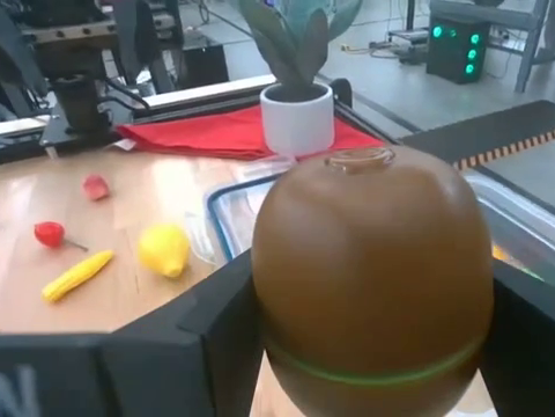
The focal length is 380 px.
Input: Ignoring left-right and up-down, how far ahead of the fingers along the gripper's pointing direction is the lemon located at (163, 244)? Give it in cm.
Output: 19.4 cm
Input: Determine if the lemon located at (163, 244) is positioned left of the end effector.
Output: Yes
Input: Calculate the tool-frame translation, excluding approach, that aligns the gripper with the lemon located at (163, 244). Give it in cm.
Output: Left: 15.1 cm, down: 8.7 cm
